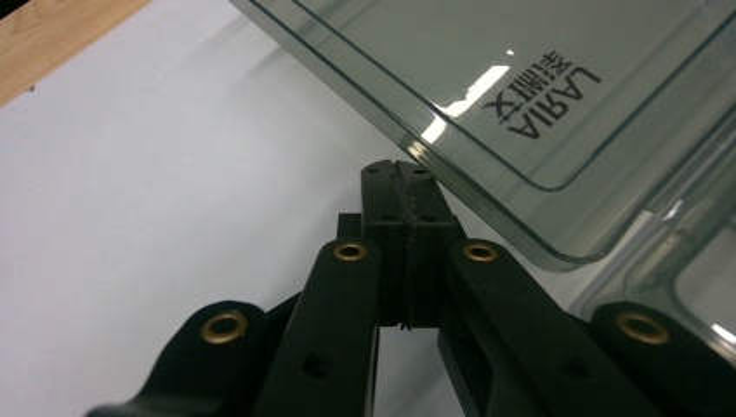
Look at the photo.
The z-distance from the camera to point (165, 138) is 14 cm.
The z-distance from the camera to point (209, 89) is 14 cm.
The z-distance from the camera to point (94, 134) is 14 cm.
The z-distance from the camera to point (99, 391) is 10 cm.
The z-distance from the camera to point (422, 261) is 8 cm.
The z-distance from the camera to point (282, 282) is 11 cm.
